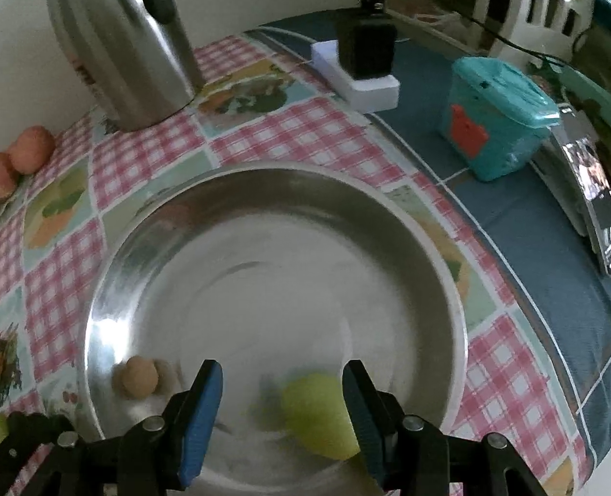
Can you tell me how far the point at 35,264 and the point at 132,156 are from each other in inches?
6.16

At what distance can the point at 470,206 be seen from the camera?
20.9cm

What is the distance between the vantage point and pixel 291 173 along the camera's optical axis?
191mm

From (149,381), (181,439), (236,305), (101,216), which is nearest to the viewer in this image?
(181,439)

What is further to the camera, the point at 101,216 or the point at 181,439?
the point at 101,216

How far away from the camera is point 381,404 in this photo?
3.09 inches

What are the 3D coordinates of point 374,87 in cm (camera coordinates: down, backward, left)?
(-14.8, -23.9, -6.4)

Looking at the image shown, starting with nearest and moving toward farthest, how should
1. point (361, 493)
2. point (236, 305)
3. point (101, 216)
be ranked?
point (361, 493) → point (236, 305) → point (101, 216)

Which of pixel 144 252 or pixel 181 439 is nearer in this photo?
pixel 181 439

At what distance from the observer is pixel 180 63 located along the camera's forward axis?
0.26 m

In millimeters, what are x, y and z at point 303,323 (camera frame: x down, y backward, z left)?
(46, -178, 1)

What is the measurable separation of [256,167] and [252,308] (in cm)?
9.3

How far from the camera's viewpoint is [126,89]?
235mm

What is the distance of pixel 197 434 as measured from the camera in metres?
0.07

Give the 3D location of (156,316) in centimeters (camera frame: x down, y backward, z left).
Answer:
(4.5, -18.3, 10.3)

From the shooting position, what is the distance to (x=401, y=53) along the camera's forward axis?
1.056 feet

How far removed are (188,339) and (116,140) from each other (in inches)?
10.28

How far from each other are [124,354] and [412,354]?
18.7 centimetres

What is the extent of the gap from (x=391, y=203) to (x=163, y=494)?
0.17 metres

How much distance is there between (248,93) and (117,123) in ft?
0.51

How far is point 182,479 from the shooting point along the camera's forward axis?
5.1cm

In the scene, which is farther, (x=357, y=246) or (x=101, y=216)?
(x=101, y=216)

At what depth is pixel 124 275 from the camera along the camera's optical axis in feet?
0.58
